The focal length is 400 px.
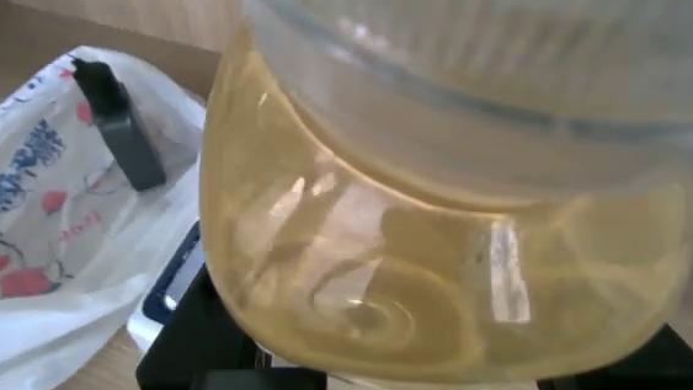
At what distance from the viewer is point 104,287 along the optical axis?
1.186ft

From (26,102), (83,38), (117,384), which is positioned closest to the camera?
(117,384)

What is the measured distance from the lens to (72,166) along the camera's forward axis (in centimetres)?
43.6

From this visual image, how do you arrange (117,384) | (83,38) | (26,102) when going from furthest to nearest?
(83,38) → (26,102) → (117,384)

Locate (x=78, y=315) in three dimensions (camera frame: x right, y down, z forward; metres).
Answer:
(-0.208, 0.094, 0.314)

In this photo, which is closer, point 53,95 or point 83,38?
point 53,95

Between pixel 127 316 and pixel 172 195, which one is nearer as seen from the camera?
pixel 127 316

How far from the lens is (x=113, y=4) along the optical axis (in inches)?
24.89

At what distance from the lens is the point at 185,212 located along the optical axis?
1.330 ft

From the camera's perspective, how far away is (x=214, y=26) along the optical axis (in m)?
0.592

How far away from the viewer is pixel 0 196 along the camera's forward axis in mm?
388

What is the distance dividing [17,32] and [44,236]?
474 millimetres

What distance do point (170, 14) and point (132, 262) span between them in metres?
0.409

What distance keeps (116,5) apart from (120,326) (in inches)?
20.79

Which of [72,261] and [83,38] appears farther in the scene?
[83,38]

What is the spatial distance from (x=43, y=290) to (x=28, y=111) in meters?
0.177

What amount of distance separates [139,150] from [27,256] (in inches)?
5.68

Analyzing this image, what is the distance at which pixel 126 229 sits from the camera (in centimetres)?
41.0

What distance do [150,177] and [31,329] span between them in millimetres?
179

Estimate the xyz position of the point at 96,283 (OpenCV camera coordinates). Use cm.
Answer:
(-22.6, 8.1, 36.8)

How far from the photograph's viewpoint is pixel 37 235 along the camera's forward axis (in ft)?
1.323

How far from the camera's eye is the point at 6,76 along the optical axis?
58.5cm

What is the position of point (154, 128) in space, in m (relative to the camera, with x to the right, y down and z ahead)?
(-0.212, -0.074, 0.449)
